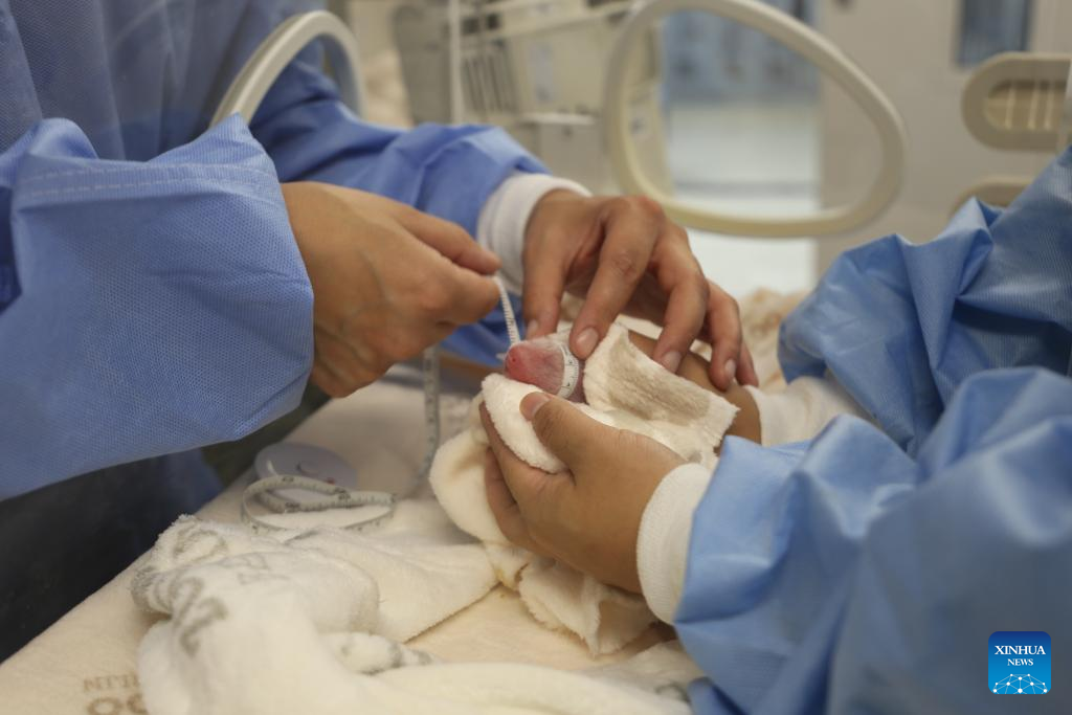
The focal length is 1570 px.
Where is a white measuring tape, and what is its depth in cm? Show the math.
Pixel: (362, 497)
Endpoints: (253, 530), (520, 333)
Span in pixels = √((520 - 253)² + (530 - 333)²) = 332 px
True span ≈ 18.0 cm
Depth = focal length × true span / span in pixels = 1570 × 18.0 / 332 = 85.1 cm
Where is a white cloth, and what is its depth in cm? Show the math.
Pixel: (613, 405)
Endpoints: (517, 588), (645, 357)
Span in pixels = √((645 - 517)² + (588 - 357)²) = 264 px
True span ≈ 13.4 cm
Depth = focal length × true span / span in pixels = 1570 × 13.4 / 264 = 79.7 cm
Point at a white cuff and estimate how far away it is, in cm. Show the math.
Pixel: (669, 538)
Endpoints: (654, 613), (684, 465)
Span in pixels = √((684 - 654)² + (613 - 465)²) = 151 px
True span ≈ 6.6 cm
Depth = focal length × true span / span in pixels = 1570 × 6.6 / 151 = 68.6 cm
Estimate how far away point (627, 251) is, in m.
0.873
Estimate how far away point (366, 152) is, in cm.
102.6
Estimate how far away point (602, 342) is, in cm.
83.2
